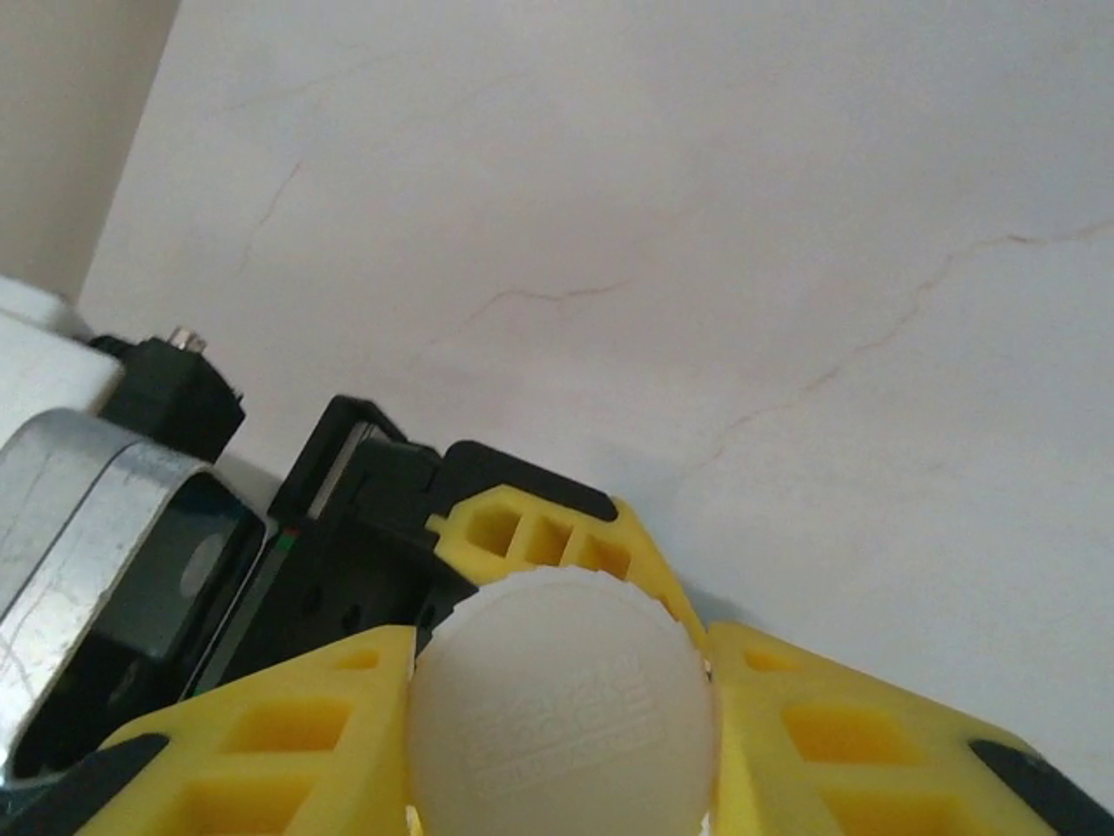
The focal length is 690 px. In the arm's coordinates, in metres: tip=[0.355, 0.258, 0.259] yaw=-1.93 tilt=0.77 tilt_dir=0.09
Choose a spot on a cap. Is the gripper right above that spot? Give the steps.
Cap: pixel (566, 714)
Where the gripper would land: (562, 662)
Error right in the image ~ 0.007 m
Error up in the image ~ -0.004 m
Image right, in the arm's axes = (cos(yaw), sin(yaw)) = (cos(-1.93), sin(-1.93)) = (-0.352, -0.936)
Image up, in the arm's axes = (-sin(yaw), cos(yaw)) = (0.936, -0.352)
Move = error right * image right + error up * image up = 0.007 * (-0.352, -0.936) + (-0.004) * (0.936, -0.352) = (-0.006, -0.005) m
Goal = tip + move = (0.355, 0.258) + (-0.006, -0.005) = (0.349, 0.253) m
Length of the move = sqrt((-0.006)**2 + (-0.005)**2) = 0.008 m
Lined up (within 0.02 m)? 0.008 < 0.02, so yes
